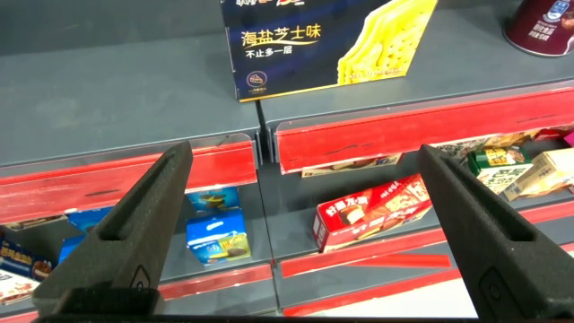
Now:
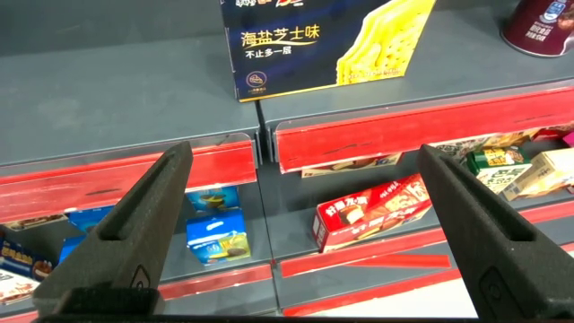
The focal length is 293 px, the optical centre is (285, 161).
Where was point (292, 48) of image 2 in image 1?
[293, 47]
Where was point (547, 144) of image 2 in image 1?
[548, 143]
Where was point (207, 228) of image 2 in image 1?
[207, 228]
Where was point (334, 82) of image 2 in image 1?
[335, 82]
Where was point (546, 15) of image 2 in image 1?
[550, 14]
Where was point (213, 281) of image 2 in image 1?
[213, 281]
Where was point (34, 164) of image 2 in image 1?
[32, 165]
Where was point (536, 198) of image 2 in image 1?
[537, 198]
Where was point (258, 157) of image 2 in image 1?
[259, 157]
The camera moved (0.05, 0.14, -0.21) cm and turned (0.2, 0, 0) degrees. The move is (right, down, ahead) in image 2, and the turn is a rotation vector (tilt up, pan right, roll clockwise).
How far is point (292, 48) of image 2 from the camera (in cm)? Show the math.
Match in image 1: (293, 47)
Lens distortion: small
With the camera's turn undone = (293, 47) rotated by (-0.2, 0, 0) degrees = (293, 48)
Disparity in x = 293 - 292 = 1 px, too small to triangulate
Estimated depth ≈ 22.8 cm
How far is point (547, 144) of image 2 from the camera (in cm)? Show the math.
Match in image 1: (548, 143)
Lens distortion: small
With the camera's turn undone = (548, 143) rotated by (-0.2, 0, 0) degrees = (548, 144)
Disparity in x = 548 - 547 = 1 px, too small to triangulate
Estimated depth ≈ 68.5 cm
